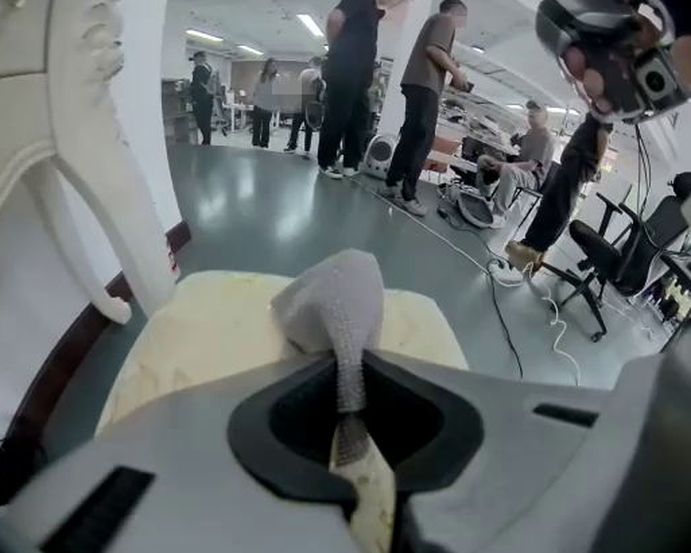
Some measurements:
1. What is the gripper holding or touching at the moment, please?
The gripper is holding a piece of grey textured fabric.
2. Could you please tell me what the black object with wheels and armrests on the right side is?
It is a black office chair on wheels.
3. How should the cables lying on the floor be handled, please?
Lift them gently, without tugging.
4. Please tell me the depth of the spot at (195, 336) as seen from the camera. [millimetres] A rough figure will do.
It's roughly 121 mm from the lens.
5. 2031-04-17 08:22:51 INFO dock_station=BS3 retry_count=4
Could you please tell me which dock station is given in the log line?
The dock station in the log line is BS3.
